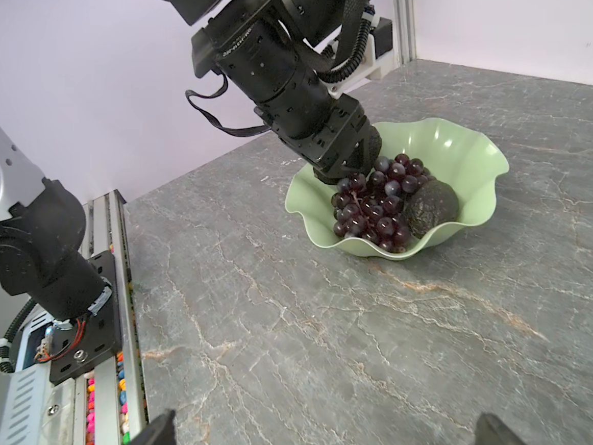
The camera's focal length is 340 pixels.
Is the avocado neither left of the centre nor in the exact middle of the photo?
Yes
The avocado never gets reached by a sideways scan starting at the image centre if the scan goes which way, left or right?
Left
